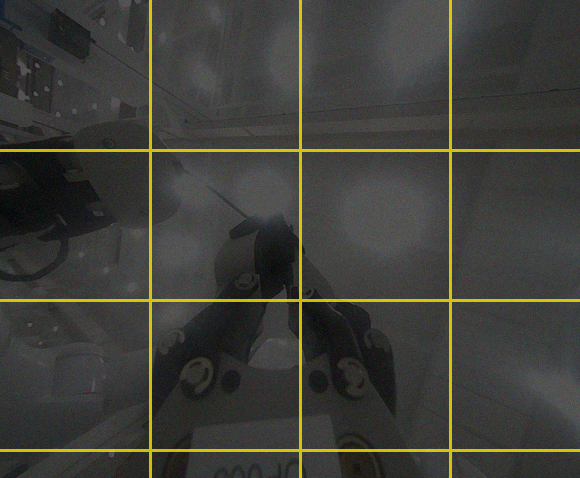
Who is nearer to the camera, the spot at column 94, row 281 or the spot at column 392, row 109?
the spot at column 392, row 109
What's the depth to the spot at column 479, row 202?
3.94 meters
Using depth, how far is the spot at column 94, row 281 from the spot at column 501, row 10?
11.23 meters
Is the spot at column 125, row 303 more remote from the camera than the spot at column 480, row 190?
yes
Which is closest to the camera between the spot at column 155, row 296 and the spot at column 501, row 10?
the spot at column 501, row 10
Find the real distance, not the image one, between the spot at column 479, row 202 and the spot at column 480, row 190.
0.23 meters
